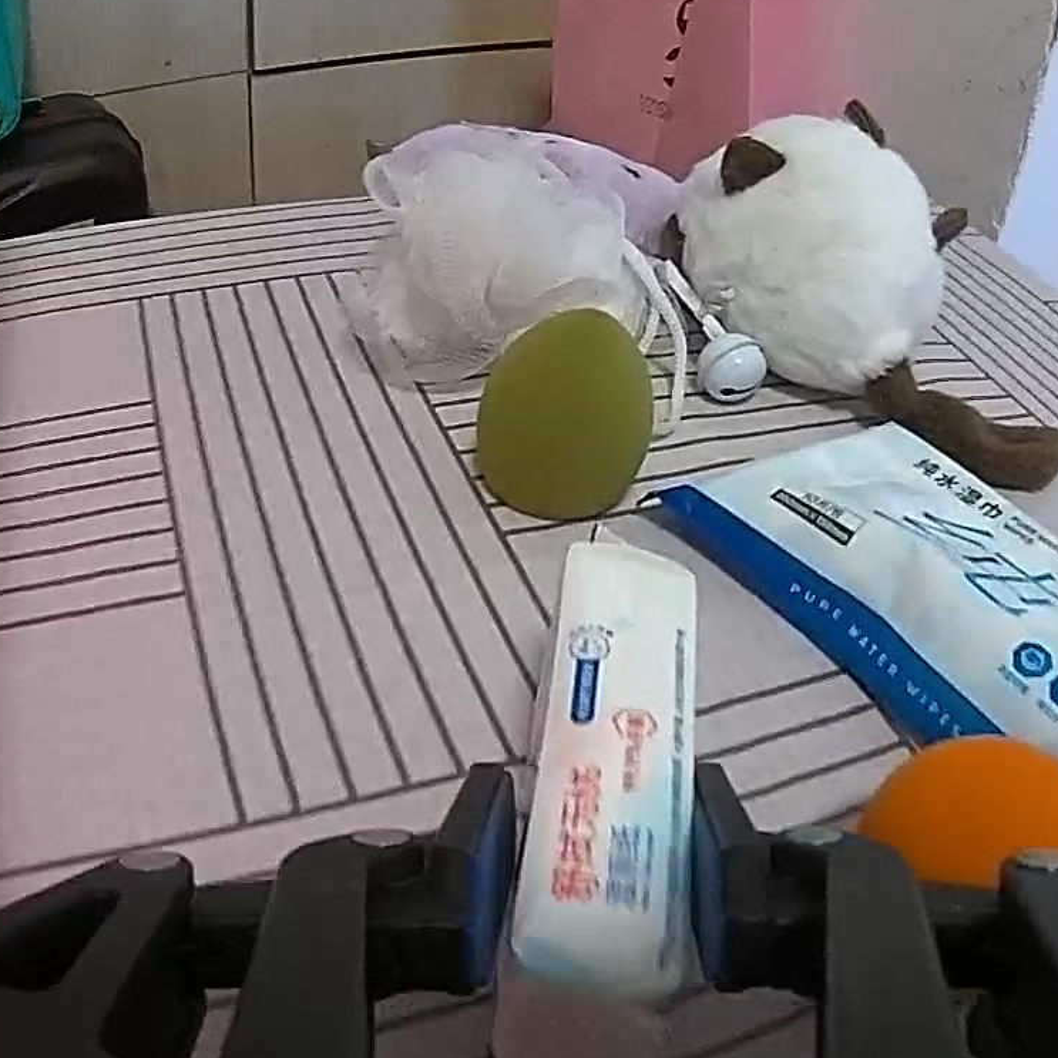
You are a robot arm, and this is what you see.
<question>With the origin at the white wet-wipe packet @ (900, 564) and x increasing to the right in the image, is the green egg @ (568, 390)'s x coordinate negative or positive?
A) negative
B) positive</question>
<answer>A</answer>
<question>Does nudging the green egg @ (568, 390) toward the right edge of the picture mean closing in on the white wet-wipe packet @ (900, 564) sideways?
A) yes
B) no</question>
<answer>A</answer>
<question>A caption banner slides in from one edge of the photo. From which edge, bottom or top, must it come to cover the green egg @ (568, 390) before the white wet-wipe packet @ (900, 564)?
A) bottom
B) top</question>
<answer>B</answer>
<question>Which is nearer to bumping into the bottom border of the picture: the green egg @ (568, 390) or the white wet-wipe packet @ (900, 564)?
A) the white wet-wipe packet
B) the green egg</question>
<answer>A</answer>
